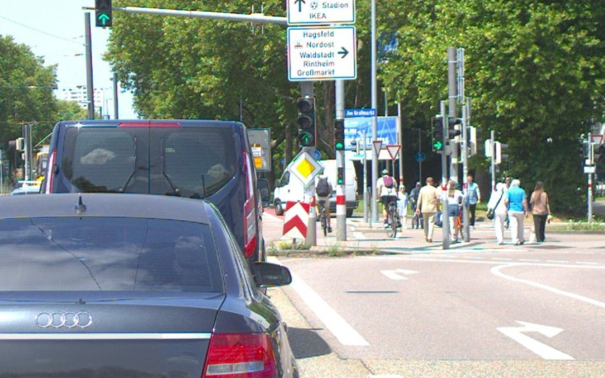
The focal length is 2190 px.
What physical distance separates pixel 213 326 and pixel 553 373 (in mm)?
9529

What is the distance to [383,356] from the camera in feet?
61.7

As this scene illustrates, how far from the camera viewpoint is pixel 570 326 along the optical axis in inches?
899

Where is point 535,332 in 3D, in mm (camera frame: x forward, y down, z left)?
(21926, 1415, -2315)

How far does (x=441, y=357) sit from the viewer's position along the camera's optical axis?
18.8 metres

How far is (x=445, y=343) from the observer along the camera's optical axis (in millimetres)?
20168

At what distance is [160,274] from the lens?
8727 mm

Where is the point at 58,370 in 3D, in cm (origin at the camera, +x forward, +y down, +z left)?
(821, 68, 92)

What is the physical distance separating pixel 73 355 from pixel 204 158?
12195 millimetres

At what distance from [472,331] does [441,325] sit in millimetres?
1052

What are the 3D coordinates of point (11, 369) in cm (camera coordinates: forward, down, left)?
(812, 67, 109)

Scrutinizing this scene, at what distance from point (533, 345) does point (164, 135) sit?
445cm

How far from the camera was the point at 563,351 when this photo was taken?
63.6ft

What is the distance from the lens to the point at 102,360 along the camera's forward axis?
8.11 metres

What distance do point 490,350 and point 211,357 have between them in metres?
11.5

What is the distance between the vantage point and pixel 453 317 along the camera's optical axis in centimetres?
2412

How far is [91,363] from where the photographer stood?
322 inches

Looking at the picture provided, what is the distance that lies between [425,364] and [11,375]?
403 inches
